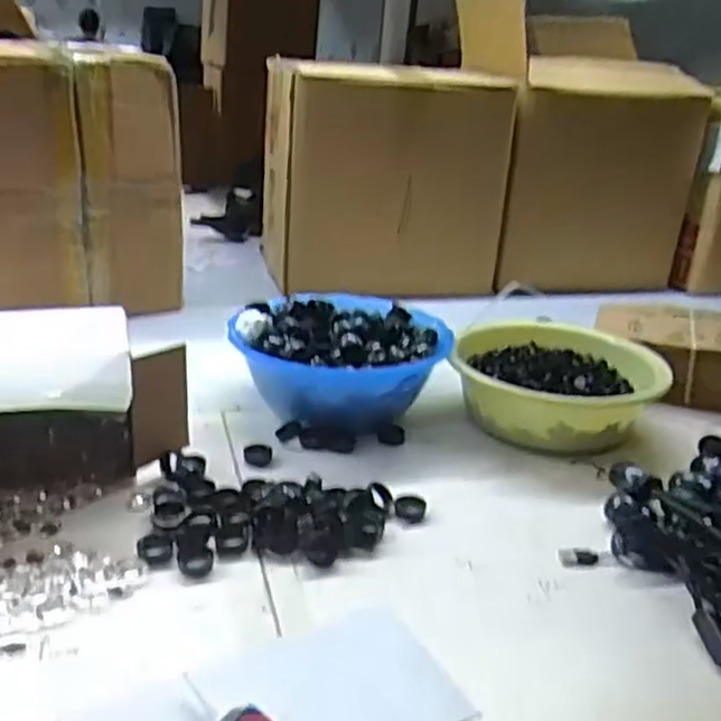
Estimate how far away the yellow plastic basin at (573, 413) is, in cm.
88.3
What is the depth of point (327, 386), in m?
0.83
